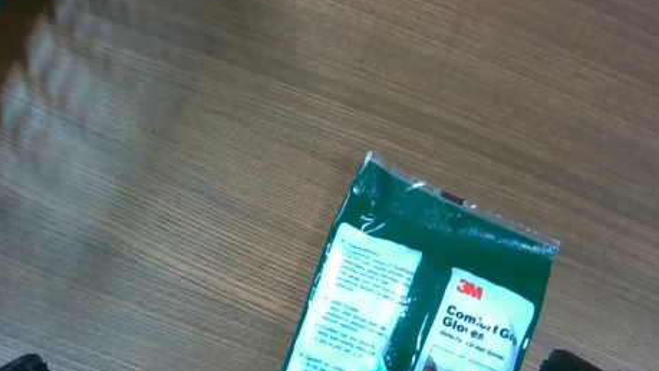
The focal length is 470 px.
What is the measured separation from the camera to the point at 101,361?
24.8 cm

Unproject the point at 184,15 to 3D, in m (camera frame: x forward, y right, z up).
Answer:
(0.305, -0.095, 0.111)

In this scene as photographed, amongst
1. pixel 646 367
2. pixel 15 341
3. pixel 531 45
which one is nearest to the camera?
pixel 15 341

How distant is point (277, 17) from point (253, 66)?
1.53 inches

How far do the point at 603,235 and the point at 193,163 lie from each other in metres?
0.268

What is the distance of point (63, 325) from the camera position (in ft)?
0.816

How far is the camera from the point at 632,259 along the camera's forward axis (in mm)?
312

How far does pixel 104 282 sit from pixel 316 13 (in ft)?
0.715

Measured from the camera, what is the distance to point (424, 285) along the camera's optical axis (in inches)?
10.67

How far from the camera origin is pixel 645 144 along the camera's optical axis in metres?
0.334

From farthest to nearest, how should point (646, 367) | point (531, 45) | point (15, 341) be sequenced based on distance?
point (531, 45) > point (646, 367) > point (15, 341)

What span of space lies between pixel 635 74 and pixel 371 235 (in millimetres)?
230

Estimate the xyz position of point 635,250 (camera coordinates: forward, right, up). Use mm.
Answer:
(314, 199, -43)

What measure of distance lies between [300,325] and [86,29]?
228 mm

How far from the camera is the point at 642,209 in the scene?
1.056ft

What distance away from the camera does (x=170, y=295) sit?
262 millimetres

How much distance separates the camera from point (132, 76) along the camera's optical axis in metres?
0.290

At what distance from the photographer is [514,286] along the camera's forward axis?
28.3 cm

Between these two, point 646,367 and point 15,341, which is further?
point 646,367

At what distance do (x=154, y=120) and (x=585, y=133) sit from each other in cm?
28.4

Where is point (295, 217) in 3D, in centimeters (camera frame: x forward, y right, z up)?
(28.4, -2.2, -2.0)

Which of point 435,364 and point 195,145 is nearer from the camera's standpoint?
point 435,364

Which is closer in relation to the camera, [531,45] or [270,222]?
[270,222]
